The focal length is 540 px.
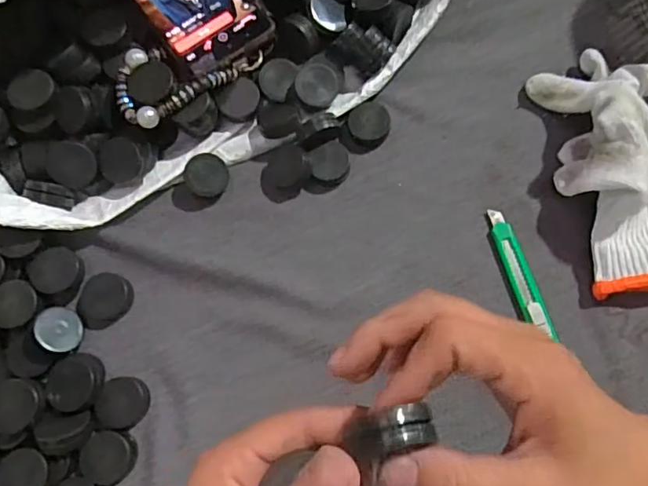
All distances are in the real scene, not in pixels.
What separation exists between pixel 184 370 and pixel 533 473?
0.259m

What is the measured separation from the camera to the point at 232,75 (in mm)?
408

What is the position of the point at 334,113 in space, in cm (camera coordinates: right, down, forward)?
(0.8, -9.9, 41.1)

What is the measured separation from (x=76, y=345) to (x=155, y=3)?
25.7 cm

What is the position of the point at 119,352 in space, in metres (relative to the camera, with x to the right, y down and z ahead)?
(-0.144, 0.077, 0.392)

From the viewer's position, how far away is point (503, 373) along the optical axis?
189 mm

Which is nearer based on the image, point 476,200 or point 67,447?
point 67,447

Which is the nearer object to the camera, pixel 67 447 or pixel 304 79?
pixel 67 447

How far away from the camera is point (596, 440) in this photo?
0.630 ft

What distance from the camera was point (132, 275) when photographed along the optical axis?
0.401m

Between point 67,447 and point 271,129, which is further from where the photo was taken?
point 271,129

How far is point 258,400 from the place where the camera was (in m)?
0.378

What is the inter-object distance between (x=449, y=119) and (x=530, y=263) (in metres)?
0.128

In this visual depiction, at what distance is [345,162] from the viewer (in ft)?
1.358

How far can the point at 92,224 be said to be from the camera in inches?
15.60

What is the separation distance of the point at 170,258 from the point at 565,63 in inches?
13.60

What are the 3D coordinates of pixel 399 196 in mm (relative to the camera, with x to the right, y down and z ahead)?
(57, -35, 408)

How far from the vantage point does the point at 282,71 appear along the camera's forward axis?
0.416 meters

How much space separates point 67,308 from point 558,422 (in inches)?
13.13

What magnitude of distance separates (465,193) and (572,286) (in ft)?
0.333

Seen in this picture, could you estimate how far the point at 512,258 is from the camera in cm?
39.0
